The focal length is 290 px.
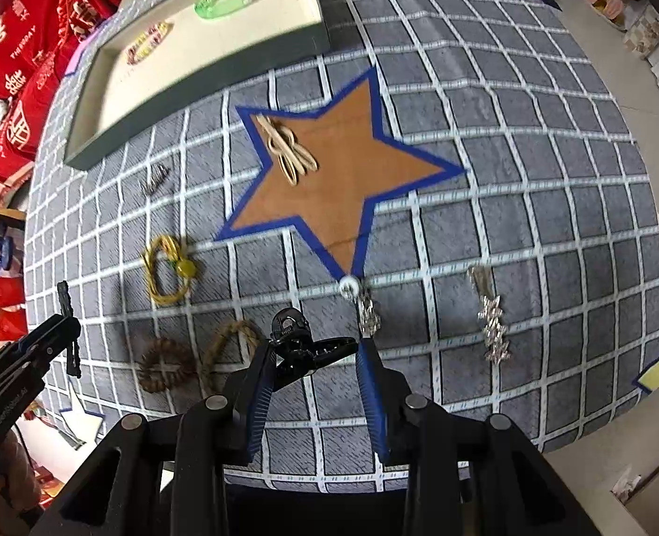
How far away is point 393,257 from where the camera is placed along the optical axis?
165mm

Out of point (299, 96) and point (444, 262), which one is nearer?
point (444, 262)

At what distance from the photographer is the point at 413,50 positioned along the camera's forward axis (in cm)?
16.9

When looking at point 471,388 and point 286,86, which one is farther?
point 286,86

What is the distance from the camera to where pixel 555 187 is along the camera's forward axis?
0.146 metres

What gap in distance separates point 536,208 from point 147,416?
341 mm

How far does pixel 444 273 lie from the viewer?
0.159m

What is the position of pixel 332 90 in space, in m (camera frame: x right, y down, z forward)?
(0.003, -0.126, 0.178)

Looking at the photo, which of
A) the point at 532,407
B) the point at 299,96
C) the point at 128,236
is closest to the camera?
the point at 532,407

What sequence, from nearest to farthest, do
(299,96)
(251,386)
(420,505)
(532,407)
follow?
(420,505) → (251,386) → (532,407) → (299,96)

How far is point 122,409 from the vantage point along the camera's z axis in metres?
0.198

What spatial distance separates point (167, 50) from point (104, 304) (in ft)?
0.910

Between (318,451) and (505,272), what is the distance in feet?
0.541

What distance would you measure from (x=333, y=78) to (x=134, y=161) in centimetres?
18.8

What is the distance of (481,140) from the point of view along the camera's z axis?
0.515 feet

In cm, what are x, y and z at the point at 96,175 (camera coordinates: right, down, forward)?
(-24.4, -10.1, 22.0)

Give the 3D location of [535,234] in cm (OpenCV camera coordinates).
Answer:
(13.1, -2.2, 14.8)

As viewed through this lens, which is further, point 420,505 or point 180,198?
point 180,198

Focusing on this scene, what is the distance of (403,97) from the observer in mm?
168

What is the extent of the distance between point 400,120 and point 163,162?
187 mm

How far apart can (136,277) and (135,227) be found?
4.3 cm

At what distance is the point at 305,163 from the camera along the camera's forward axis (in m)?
0.176

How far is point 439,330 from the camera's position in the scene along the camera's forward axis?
158 mm
